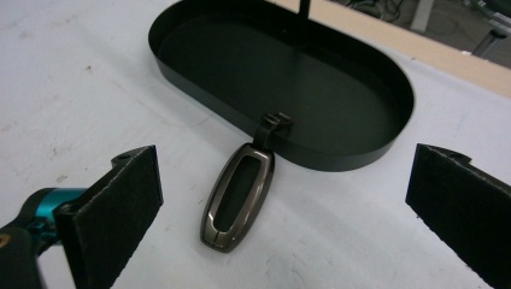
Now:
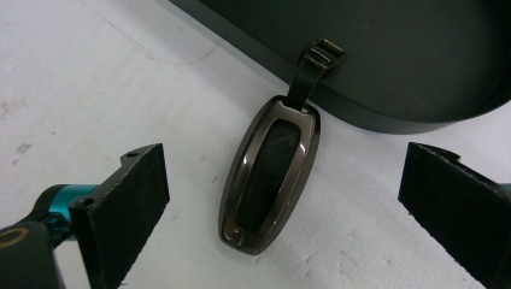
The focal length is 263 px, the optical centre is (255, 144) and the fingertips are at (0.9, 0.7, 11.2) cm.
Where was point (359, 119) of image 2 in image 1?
[302, 159]
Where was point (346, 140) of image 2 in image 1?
[295, 175]
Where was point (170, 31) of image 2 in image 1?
[179, 107]
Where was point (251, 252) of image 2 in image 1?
[223, 249]
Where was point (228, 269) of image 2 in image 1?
[204, 269]
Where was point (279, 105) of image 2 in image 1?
[247, 147]
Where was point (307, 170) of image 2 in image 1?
[265, 189]
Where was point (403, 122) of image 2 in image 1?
[335, 157]
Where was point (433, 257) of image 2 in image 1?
[362, 258]
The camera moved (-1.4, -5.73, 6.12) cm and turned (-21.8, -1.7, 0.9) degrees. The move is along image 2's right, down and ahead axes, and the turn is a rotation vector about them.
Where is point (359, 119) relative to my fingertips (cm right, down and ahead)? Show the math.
In image 1: (302, 159)
Lens distortion: small
Without the rotation = (302, 159) rotated by (21.8, 1.7, -0.9) degrees = (312, 55)
Parallax in y = 55 - 119 = -64 px
Pixels from centre = 55 - 144 = -89 px
Depth = (focal length * move down - pixels from centre * move ahead) / parallax = (263 * (-5.73) - (-89) * 6.12) / (-64) = (-1506.99 - (-544.68)) / (-64) = -962.31 / (-64) = 15.0 cm
Right of the camera = (x - centre x) * depth / focal length = (359 - 255) * 15.0 / 263 = 5.9 cm
Down from the camera = (y - centre y) * depth / focal length = (119 - 144) * 15.0 / 263 = -1.4 cm
From the fingertips = (right, down, depth) - fingertips = (5.9, -1.4, 15.0) - (0.9, 0.7, 11.2) = (5.0, -2.1, 3.8) cm
Between the fingers? no
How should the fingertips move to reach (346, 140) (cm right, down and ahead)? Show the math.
In image 1: (295, 175)
Lens distortion: small
Without the rotation = (295, 175) rotated by (21.8, 1.7, -0.9) degrees = (304, 72)
Parallax in y = 72 - 140 = -68 px
Pixels from centre = 72 - 144 = -72 px
Depth = (focal length * move down - pixels from centre * move ahead) / parallax = (263 * (-5.73) - (-72) * 6.12) / (-68) = (-1506.99 - (-440.64)) / (-68) = -1066.35 / (-68) = 15.7 cm
Right of the camera = (x - centre x) * depth / focal length = (346 - 255) * 15.7 / 263 = 5.4 cm
Down from the camera = (y - centre y) * depth / focal length = (140 - 144) * 15.7 / 263 = -0.2 cm
From the fingertips = (right, down, depth) - fingertips = (5.4, -0.2, 15.7) - (0.9, 0.7, 11.2) = (4.5, -0.9, 4.5) cm
Between the fingers? no
